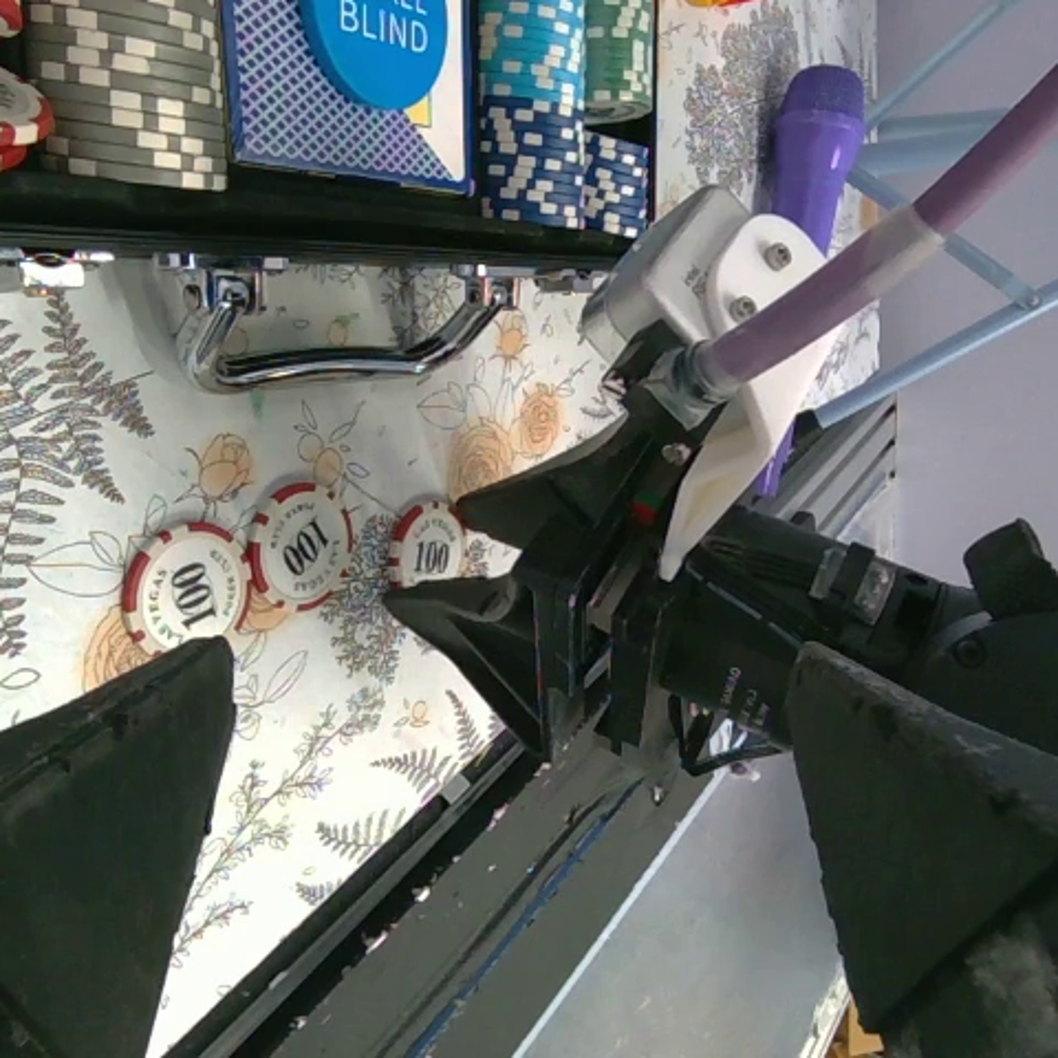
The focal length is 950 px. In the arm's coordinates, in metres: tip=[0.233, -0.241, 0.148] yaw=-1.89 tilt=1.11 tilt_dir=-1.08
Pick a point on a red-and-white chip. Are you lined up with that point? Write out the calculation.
Red-and-white chip: pixel (184, 585)
Where the gripper would land if lowered vertically: (46, 559)
Offset right in the image ≈ 0.037 m
Offset up in the image ≈ -0.012 m
Image right, in the arm's axes = (cos(yaw), sin(yaw)) = (cos(-1.89), sin(-1.89)) = (-0.314, -0.949)
Image up, in the arm's axes = (-sin(yaw), cos(yaw)) = (0.949, -0.314)
Move = offset right × image right + offset up × image up = 0.037 × (-0.314, -0.949) + (-0.012) × (0.949, -0.314) = (-0.023, -0.031) m
Target = tip + move = (0.233, -0.241) + (-0.023, -0.031) = (0.210, -0.272) m
Distance to move = √((-0.023)² + (-0.031)²) = 0.039 m
Lined up (within 0.02 m)? 0.039 ≥ 0.02, so no
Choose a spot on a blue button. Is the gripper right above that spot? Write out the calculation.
Blue button: pixel (404, 56)
Where the gripper would land if lowered vertically: (46, 559)
Offset right in the image ≈ 0.090 m
Offset up in the image ≈ 0.131 m
Image right, in the arm's axes = (cos(yaw), sin(yaw)) = (cos(-1.89), sin(-1.89)) = (-0.314, -0.949)
Image up, in the arm's axes = (-sin(yaw), cos(yaw)) = (0.949, -0.314)
Move = offset right × image right + offset up × image up = 0.090 × (-0.314, -0.949) + 0.131 × (0.949, -0.314) = (0.096, -0.127) m
Target = tip + move = (0.233, -0.241) + (0.096, -0.127) = (0.329, -0.368) m
Distance to move = √(0.096² + (-0.127)²) = 0.159 m
Lined up (within 0.02 m)? 0.159 ≥ 0.02, so no
